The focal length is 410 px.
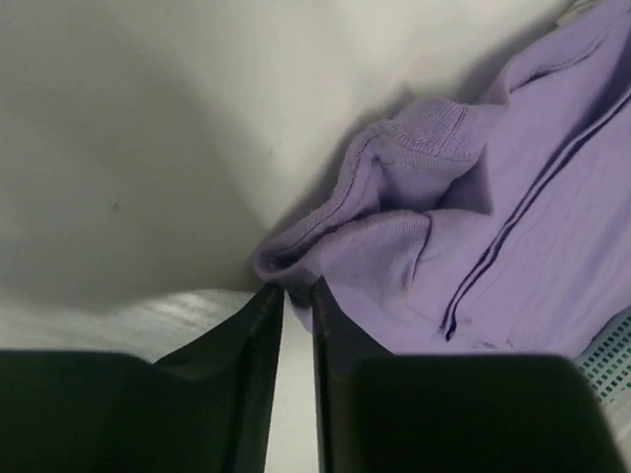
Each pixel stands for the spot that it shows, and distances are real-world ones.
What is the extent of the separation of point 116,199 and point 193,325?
0.055 metres

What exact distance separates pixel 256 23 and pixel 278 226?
0.201ft

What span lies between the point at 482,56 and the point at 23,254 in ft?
0.499

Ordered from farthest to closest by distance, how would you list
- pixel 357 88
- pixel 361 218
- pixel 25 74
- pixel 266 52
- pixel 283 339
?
pixel 283 339
pixel 361 218
pixel 357 88
pixel 266 52
pixel 25 74

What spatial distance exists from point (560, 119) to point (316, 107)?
0.126 meters

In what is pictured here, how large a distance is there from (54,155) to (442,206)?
0.452 feet

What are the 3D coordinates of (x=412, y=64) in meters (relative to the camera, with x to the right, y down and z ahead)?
(0.031, -0.054, 0.128)

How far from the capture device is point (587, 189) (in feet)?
0.819

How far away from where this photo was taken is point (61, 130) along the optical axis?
85 mm

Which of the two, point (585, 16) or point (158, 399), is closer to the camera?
point (158, 399)

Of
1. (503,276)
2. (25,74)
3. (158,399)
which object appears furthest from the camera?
(503,276)

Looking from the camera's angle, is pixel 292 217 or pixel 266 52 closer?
pixel 266 52

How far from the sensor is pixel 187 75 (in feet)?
0.307

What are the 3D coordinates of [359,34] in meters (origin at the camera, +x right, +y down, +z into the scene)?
(0.012, -0.056, 0.113)

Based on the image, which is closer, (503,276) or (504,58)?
(504,58)

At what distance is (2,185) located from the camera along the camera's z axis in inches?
3.33

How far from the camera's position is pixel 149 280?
0.118 m

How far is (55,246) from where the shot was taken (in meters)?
0.097

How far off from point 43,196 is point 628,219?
406 millimetres

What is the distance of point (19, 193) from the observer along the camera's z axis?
0.087m

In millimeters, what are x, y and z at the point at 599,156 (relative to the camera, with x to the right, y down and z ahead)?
(160, -45, 231)

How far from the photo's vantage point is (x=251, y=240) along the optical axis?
0.433 feet

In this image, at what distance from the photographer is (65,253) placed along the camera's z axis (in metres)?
0.100
